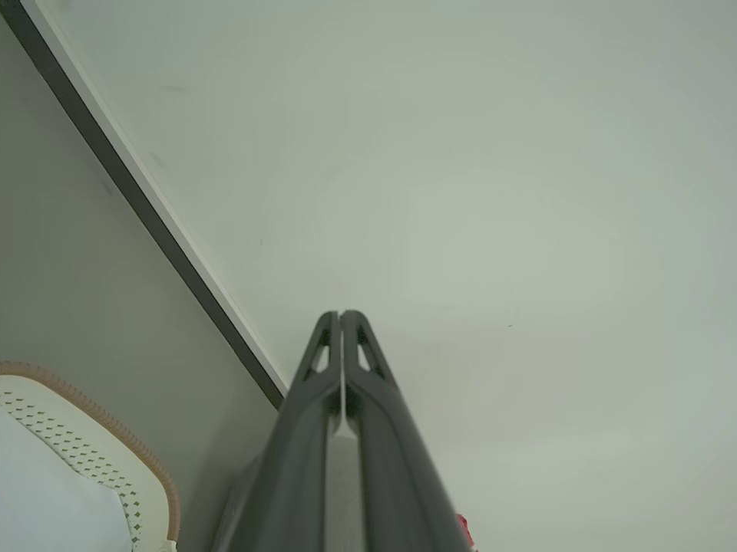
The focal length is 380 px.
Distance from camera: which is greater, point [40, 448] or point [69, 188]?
Of the two, point [40, 448] and point [69, 188], the farther is point [69, 188].
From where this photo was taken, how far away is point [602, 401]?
The range from the camera to point [602, 401] is 865mm.
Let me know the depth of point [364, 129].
The distance between the camera and point [364, 129] comes out to 575mm.
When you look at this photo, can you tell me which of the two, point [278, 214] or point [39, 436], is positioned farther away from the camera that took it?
Between point [278, 214] and point [39, 436], the more distant from the lens is point [278, 214].
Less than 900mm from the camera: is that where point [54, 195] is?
Yes
